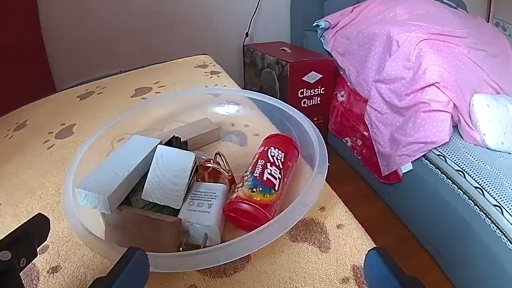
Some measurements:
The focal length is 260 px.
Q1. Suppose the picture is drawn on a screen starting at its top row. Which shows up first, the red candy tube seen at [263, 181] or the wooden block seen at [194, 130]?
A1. the wooden block

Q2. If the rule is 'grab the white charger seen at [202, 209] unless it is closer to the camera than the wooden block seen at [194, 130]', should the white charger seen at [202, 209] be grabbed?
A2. no

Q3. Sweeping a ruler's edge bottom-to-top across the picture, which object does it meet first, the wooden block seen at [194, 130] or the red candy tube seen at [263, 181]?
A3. the red candy tube

